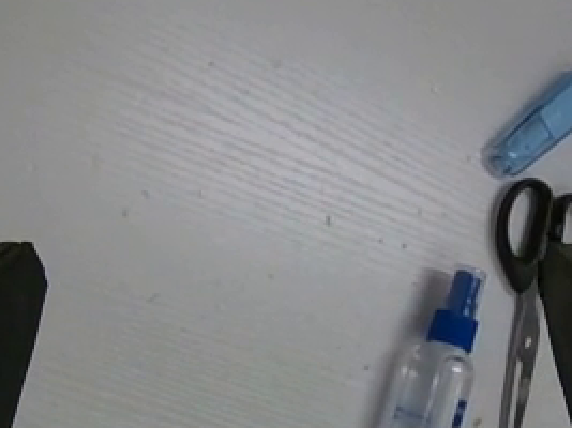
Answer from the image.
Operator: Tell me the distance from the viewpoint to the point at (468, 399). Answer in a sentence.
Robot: The distance from the camera to the point at (468, 399) is 427 mm.
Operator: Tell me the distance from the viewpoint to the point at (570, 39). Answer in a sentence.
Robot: The distance from the camera to the point at (570, 39) is 472 mm.
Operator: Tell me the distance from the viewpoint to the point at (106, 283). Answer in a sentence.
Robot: The distance from the camera to the point at (106, 283) is 360 mm.
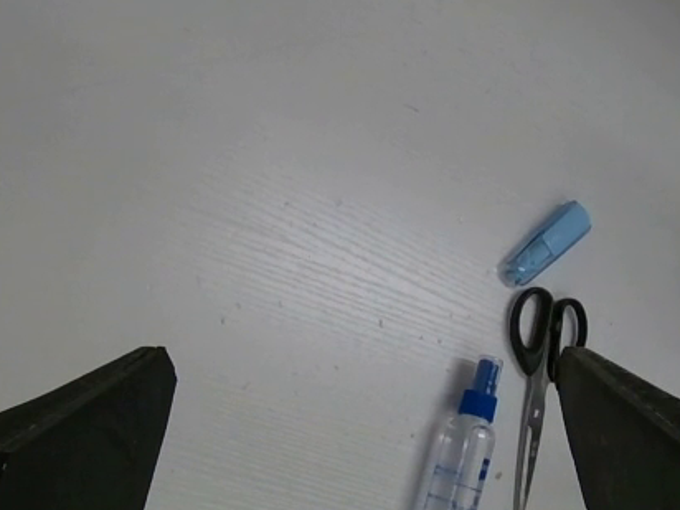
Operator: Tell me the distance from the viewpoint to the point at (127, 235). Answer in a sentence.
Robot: The distance from the camera to the point at (127, 235) is 354 mm.
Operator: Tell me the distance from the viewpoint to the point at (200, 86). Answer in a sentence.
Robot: The distance from the camera to the point at (200, 86) is 384 mm.
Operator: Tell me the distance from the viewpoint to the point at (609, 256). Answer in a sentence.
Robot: The distance from the camera to the point at (609, 256) is 482 mm.
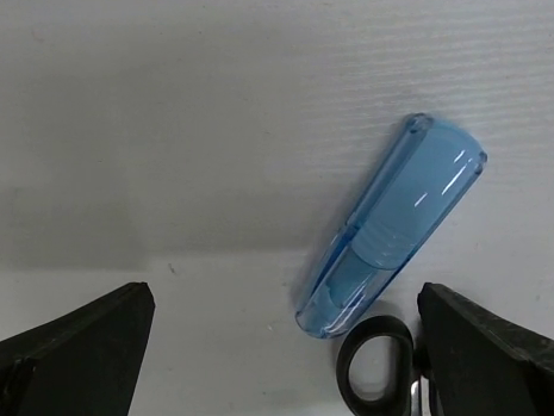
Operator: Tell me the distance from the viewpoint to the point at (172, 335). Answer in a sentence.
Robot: The distance from the camera to the point at (172, 335) is 174 mm.
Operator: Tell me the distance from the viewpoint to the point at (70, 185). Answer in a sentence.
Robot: The distance from the camera to the point at (70, 185) is 151 mm.
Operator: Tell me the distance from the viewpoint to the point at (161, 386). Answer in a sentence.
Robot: The distance from the camera to the point at (161, 386) is 184 mm.
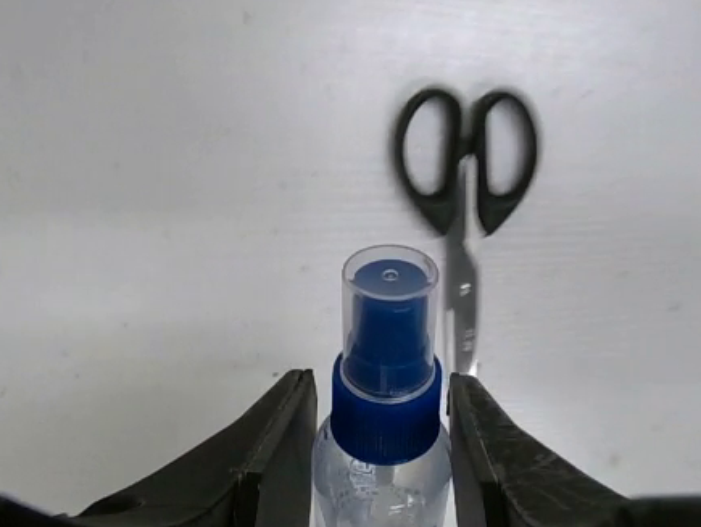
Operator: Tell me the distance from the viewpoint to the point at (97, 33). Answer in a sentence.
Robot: The distance from the camera to the point at (97, 33) is 258 mm.
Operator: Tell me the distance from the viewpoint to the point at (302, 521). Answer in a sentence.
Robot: The distance from the camera to the point at (302, 521) is 115 mm.
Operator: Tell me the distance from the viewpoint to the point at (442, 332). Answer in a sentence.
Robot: The distance from the camera to the point at (442, 332) is 287 mm.
